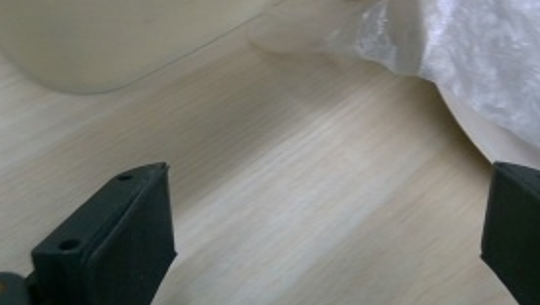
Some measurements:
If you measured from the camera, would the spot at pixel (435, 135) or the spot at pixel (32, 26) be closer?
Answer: The spot at pixel (32, 26), I think.
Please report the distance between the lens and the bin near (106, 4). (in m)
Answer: 0.123 m.
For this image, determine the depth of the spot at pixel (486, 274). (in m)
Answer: Roughly 0.127 m from the viewpoint.
